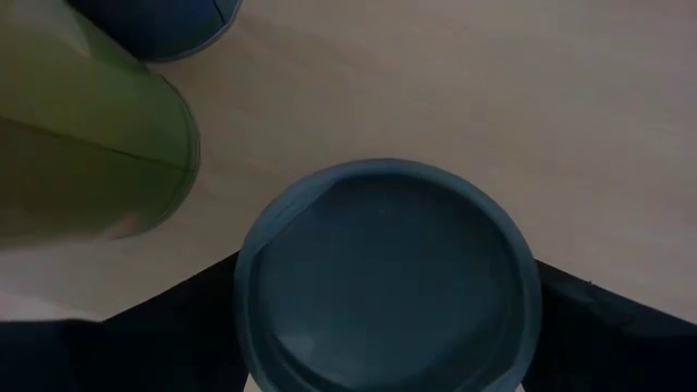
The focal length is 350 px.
The estimated depth of the point at [581, 49] from the camera is 5.9 in.
From the viewpoint of this photo, the point at [392, 147] is 5.5 in away.
A straight line from the point at [245, 220] to the point at [581, 49] would be 6.2 in long.
Measured from the camera, the point at [373, 122] is 5.5 in away.
The camera sees the point at [245, 220] at a depth of 5.2 in.
The photo places the point at [243, 199] at a depth of 5.3 in.
